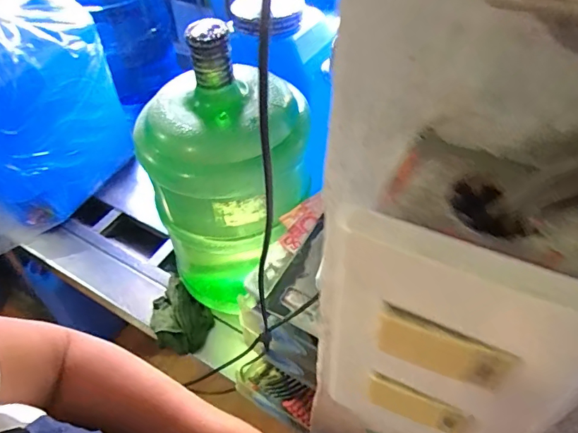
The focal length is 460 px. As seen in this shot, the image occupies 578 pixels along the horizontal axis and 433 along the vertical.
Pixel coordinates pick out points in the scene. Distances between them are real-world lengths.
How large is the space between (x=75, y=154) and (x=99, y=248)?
0.208 m

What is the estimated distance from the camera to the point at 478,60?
0.417 feet

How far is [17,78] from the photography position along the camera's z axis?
78.6 centimetres

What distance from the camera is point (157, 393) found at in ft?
1.133

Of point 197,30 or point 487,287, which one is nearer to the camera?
point 487,287

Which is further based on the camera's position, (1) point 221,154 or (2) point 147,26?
(2) point 147,26

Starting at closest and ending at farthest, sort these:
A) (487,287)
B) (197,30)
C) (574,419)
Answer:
(487,287) → (574,419) → (197,30)

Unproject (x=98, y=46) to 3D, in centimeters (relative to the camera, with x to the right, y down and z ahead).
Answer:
(-38.9, -34.7, 90.7)

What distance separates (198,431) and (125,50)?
104.2 centimetres

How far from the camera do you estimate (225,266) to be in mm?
861

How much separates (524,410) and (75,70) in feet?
3.126

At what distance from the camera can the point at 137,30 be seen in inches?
44.00

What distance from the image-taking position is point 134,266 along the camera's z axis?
926 mm

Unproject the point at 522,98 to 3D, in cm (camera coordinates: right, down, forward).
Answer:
(6.4, -3.3, 13.1)

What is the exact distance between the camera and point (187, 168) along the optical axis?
0.599 metres

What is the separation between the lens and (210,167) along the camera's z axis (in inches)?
23.45

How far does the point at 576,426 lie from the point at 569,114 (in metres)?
0.288

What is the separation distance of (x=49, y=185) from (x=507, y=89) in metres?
0.958

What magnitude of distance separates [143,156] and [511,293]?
597 millimetres

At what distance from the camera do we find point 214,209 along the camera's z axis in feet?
2.033

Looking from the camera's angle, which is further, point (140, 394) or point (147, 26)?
point (147, 26)

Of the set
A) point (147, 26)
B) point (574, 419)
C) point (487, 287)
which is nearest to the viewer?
point (487, 287)

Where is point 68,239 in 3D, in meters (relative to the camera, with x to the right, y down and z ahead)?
(-0.491, 0.051, 0.992)
